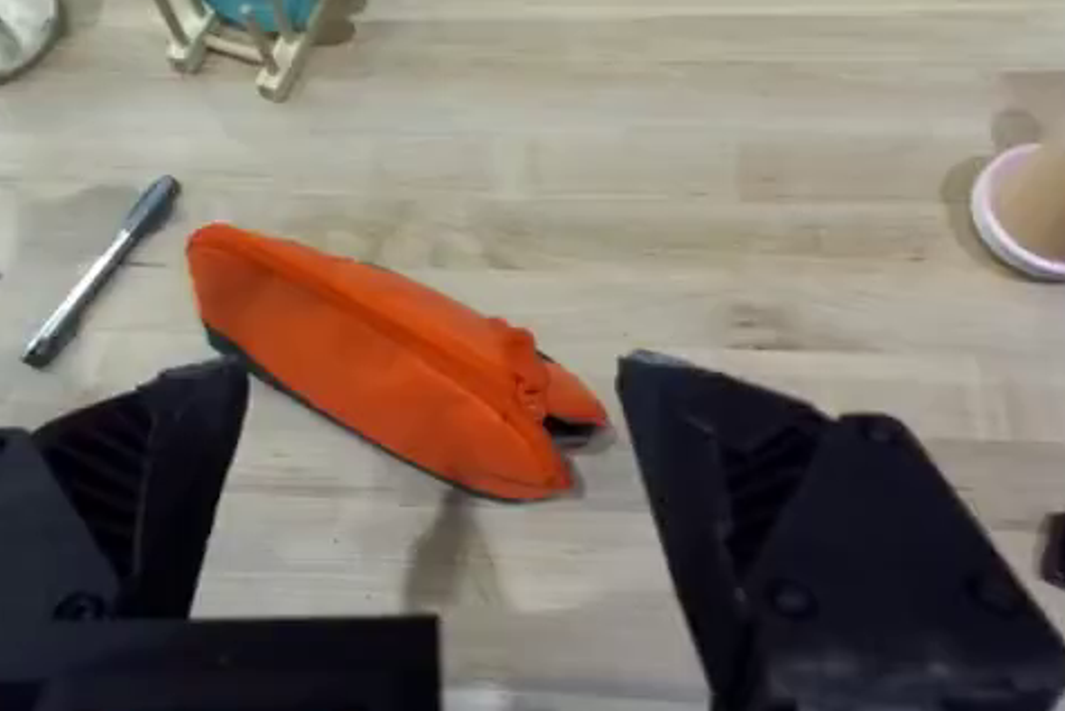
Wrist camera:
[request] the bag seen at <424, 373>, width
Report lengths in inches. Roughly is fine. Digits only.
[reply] 3
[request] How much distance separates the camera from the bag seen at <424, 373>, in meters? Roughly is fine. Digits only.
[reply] 0.38
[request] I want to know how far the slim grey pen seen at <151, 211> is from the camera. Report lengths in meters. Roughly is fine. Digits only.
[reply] 0.51
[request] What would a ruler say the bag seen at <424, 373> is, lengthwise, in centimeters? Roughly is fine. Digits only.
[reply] 20
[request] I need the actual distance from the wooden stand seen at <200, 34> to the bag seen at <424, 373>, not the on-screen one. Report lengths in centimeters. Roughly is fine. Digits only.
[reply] 31
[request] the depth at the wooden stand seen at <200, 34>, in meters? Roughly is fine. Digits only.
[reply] 0.54
